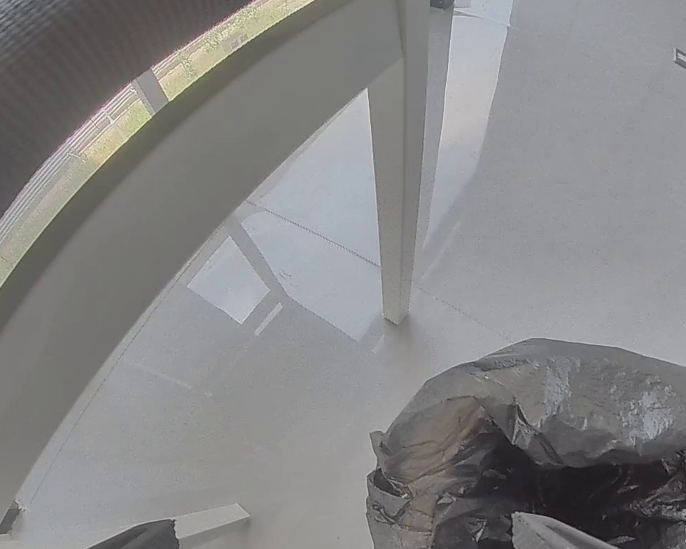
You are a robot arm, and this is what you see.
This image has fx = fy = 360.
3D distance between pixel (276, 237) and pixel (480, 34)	0.747 m
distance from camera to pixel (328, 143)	0.654 m
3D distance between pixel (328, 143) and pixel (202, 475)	0.577 m
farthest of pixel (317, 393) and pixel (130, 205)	pixel (317, 393)
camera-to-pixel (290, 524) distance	0.364 m
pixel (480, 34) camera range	0.813 m
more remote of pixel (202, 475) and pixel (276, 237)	pixel (276, 237)
